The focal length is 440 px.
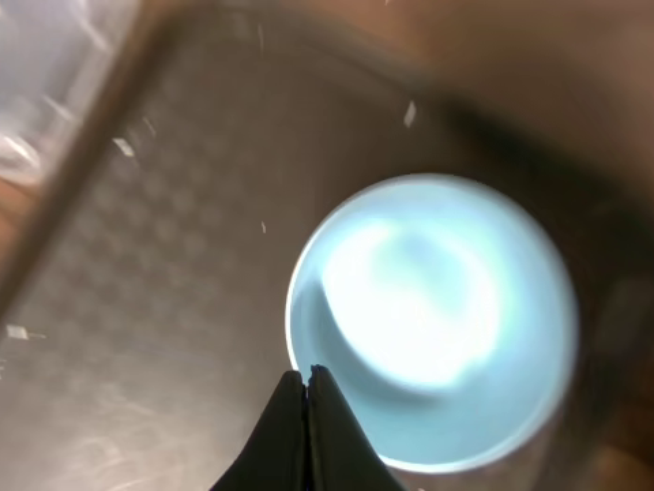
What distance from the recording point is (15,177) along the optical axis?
0.745ft

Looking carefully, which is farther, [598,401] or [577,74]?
[577,74]

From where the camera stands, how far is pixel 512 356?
0.752 feet

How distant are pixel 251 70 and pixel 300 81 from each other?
2.9cm

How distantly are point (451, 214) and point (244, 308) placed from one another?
119 millimetres

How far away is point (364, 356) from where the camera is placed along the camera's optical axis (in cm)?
23.0

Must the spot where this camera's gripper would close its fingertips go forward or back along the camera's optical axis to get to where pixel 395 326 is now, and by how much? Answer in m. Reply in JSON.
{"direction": "forward", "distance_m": 0.139}

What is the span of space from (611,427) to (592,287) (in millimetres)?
73

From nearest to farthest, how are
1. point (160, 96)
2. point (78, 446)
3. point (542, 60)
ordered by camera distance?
point (78, 446), point (160, 96), point (542, 60)

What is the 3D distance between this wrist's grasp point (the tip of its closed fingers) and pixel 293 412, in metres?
0.020

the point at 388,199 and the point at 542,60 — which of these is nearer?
the point at 388,199

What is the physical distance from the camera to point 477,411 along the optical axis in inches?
8.79

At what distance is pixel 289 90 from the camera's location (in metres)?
0.248

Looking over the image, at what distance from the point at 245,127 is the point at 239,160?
1.9 centimetres

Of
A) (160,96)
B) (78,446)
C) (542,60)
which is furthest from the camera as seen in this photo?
(542,60)

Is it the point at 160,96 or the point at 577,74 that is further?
the point at 577,74

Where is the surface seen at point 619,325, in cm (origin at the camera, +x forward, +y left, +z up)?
(24.8, -15.7, -4.3)

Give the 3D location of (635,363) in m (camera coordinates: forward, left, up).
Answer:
(0.246, -0.164, -0.063)

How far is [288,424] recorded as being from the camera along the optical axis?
71 millimetres

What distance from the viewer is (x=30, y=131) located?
229mm

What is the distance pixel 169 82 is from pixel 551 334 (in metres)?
0.242

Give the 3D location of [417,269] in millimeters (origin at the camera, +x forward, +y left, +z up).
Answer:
(236, -47, -13)

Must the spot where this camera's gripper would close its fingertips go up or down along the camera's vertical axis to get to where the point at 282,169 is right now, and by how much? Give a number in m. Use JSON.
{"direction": "up", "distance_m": 0.076}

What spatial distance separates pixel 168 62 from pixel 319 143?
0.321 ft

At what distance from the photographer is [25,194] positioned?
0.745 ft

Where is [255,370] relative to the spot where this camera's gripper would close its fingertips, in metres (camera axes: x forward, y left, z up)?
(0.132, 0.031, -0.030)

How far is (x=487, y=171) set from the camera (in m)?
0.252
